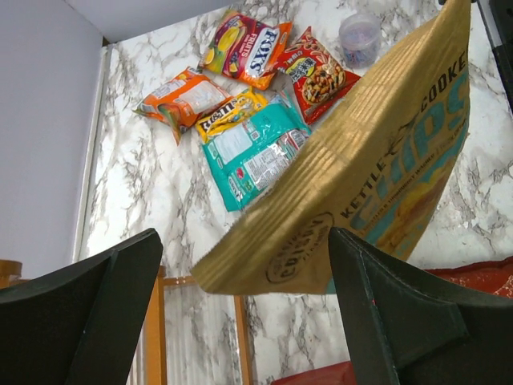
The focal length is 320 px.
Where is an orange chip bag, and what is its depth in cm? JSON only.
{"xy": [187, 98], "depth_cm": 54.1}
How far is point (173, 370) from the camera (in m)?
0.461
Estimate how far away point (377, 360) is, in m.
0.093
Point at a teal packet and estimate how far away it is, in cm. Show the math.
Pixel: (246, 156)
Endpoints: (216, 180), (304, 123)
Span in pixels = sqrt((304 - 216)**2 + (180 - 123)**2) = 105 px
Physical span ~ 16.4 cm
Depth = focal length * physical span / span in pixels = 320 * 16.4 / 105 = 50.0 cm
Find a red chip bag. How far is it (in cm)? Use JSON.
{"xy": [321, 82], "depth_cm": 46.8}
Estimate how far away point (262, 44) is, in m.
0.543
